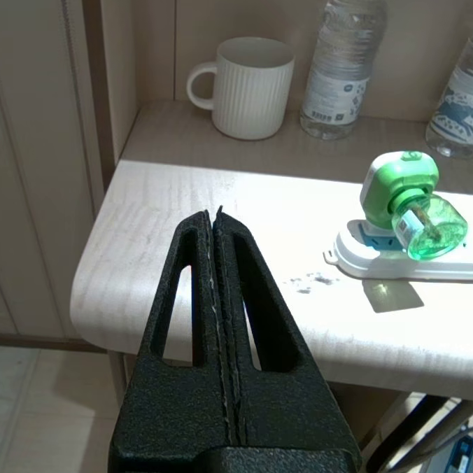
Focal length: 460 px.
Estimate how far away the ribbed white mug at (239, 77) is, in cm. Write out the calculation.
Actual span: about 12.0 cm
Endpoints: (228, 135), (247, 37)
Apparent span = sqrt((247 - 228)^2 + (135 - 37)^2) = 100 px
Depth = focal length * actual span / apparent span = 460 * 12.0 / 100 = 55.2 cm
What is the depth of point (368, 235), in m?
0.422
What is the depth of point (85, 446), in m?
1.237
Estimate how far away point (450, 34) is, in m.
0.556
